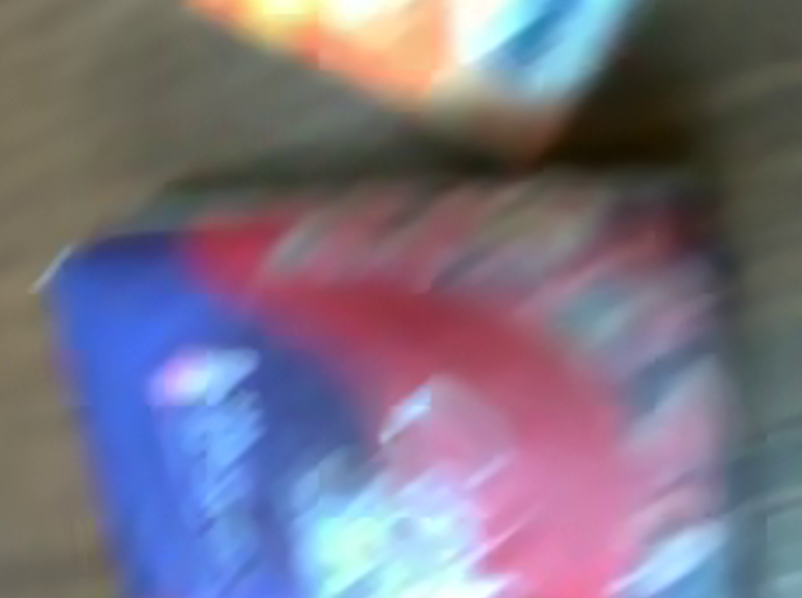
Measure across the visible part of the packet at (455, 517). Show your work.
True size: about 11.3 cm
Edges: (110, 532), (722, 506)
Apparent size = sqrt((722 - 110)^2 + (532 - 506)^2) = 613 px
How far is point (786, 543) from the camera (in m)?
0.25
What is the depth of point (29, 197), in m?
0.26
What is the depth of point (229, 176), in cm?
25.1
